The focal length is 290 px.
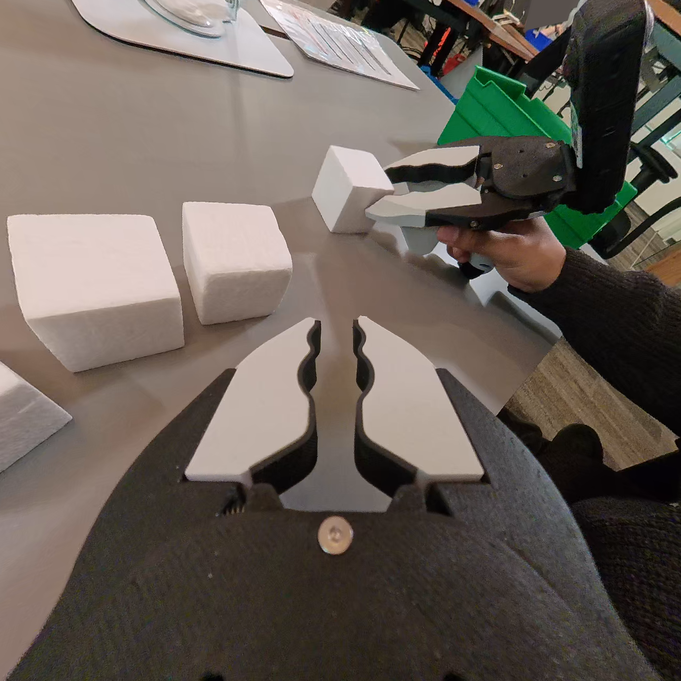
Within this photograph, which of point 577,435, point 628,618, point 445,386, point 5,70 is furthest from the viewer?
point 577,435

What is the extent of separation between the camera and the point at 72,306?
0.347ft

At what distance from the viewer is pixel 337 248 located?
259 millimetres

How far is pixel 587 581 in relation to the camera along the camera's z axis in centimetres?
4.8

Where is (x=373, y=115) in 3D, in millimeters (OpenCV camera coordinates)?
(51, -346, 439)

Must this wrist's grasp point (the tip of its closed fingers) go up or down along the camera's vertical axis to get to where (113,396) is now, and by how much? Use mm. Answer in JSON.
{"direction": "down", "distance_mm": 37}

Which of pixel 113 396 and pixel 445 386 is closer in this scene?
pixel 445 386

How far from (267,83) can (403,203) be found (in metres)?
0.27

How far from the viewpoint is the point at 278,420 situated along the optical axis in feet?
0.25

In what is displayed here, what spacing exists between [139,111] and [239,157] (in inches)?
3.18

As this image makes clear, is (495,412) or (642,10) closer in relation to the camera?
(642,10)

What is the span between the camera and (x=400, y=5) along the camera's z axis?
201.2cm

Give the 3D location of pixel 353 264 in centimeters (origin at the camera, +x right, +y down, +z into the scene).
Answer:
(1.1, -6.8, 25.8)

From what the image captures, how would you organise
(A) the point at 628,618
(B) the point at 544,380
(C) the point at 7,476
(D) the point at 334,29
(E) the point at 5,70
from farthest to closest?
(B) the point at 544,380, (D) the point at 334,29, (E) the point at 5,70, (A) the point at 628,618, (C) the point at 7,476

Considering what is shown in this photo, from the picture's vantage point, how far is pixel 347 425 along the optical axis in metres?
0.18

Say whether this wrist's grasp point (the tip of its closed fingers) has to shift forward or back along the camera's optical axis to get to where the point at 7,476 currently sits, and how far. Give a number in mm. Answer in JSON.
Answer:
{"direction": "back", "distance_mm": 31}

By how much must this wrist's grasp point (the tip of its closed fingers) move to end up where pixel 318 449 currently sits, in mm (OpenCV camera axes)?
(-11, 74, 24)

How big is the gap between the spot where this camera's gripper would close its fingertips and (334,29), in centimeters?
71.8

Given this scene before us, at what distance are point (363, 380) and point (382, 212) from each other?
189 mm

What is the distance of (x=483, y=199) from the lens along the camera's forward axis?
0.22 m

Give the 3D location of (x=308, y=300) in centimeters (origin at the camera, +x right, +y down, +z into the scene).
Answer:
(-2.4, -3.0, 21.7)

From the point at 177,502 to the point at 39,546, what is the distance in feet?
0.34

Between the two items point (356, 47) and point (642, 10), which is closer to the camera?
point (642, 10)

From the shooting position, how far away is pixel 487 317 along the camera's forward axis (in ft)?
1.00

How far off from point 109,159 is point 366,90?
447 mm

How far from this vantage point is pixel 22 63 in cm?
20.9
